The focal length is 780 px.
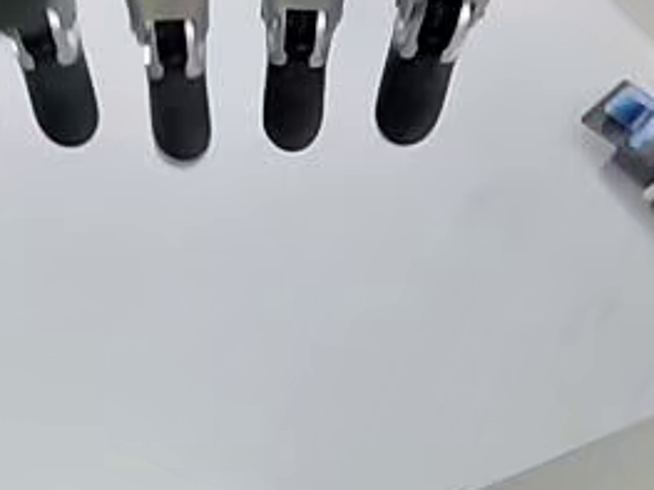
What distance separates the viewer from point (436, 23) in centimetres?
14.8

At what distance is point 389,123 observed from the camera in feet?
0.607

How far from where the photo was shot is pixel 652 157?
153.6 cm

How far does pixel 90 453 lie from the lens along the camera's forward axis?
79.9cm

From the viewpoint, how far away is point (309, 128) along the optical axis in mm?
198

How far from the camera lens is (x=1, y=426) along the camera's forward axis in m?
0.765

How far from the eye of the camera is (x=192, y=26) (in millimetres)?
161

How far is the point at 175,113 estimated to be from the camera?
0.187 m
